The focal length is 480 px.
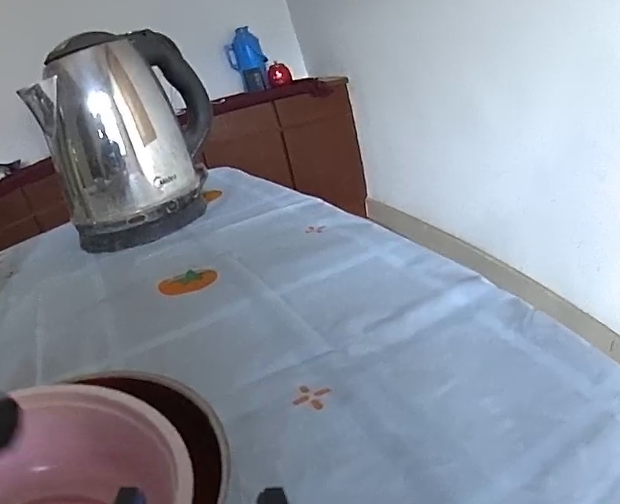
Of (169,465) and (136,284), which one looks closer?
(169,465)

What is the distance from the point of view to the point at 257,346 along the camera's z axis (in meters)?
0.29

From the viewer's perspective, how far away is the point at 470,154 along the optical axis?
1801 mm

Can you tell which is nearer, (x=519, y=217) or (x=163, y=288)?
(x=163, y=288)

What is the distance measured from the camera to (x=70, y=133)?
1.547 feet

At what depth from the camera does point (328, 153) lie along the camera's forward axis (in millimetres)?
2488

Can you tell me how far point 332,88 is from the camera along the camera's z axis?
7.819 feet

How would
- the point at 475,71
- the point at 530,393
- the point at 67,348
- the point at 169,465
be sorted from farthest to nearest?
the point at 475,71 > the point at 67,348 > the point at 530,393 > the point at 169,465

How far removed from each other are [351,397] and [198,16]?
8.518 ft

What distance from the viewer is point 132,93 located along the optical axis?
0.48 m

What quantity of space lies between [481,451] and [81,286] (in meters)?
0.38

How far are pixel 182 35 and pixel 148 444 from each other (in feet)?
8.55

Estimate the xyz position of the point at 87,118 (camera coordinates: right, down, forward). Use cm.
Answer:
(-22.4, -15.5, 46.6)

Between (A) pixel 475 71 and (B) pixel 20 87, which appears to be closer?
(A) pixel 475 71

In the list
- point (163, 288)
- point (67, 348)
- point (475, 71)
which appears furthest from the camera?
point (475, 71)

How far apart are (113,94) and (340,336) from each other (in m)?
0.36

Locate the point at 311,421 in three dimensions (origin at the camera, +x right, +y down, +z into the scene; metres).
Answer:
(0.002, 0.081, 0.221)

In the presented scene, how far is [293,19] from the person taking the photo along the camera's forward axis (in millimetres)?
2567

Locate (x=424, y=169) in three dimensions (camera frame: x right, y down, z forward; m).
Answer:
(0.515, -0.385, 2.103)

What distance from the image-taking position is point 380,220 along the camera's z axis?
256.2 cm

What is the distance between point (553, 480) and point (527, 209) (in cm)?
162.5

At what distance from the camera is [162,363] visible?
0.929 ft

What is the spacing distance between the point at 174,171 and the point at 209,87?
2.19m
